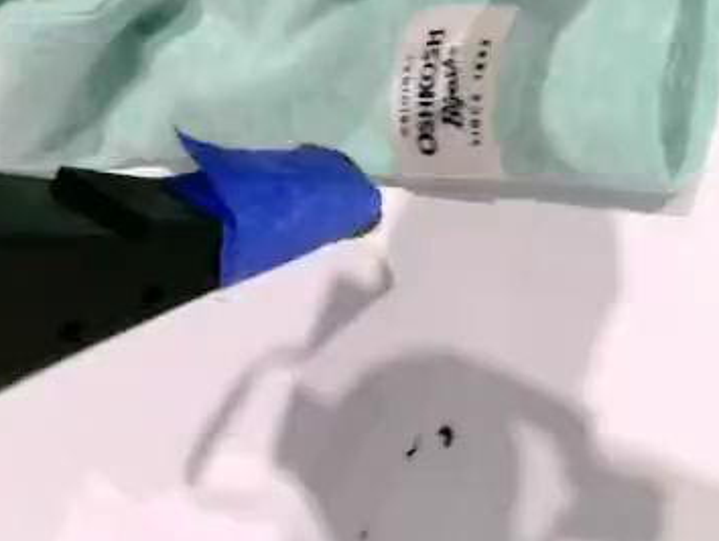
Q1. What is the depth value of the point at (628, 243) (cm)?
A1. 12 cm

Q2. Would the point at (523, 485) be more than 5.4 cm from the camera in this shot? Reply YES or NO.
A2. YES

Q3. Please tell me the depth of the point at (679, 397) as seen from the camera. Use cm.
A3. 12 cm

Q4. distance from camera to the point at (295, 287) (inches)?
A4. 6 in

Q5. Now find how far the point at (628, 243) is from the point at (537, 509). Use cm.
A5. 5 cm

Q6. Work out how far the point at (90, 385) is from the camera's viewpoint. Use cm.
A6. 20 cm

